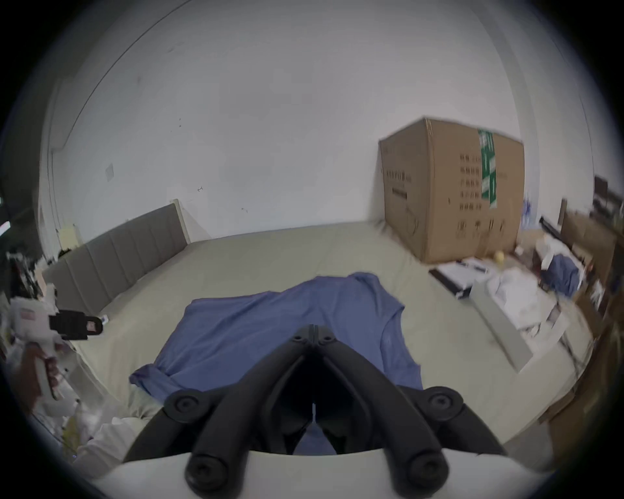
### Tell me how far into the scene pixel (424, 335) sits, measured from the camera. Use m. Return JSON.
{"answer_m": 0.336}

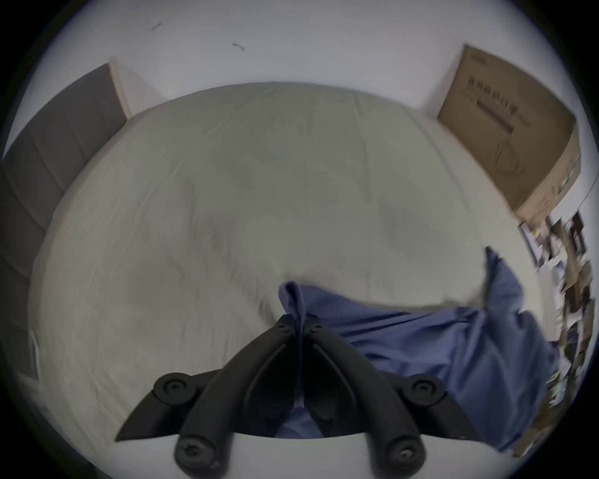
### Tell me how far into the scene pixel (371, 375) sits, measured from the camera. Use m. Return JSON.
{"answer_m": 0.051}

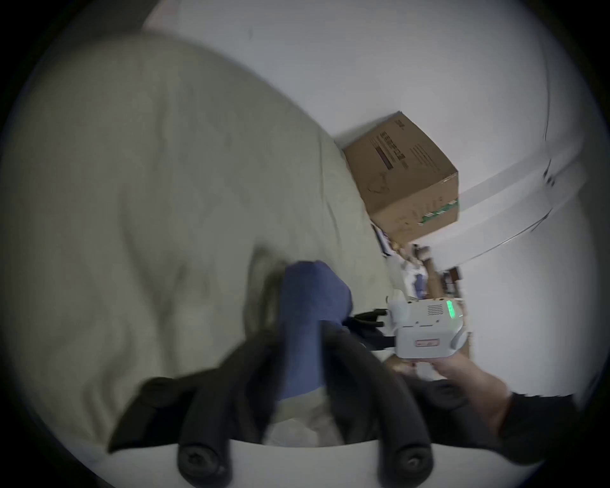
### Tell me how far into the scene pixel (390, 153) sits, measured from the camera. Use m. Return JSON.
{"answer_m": 0.838}

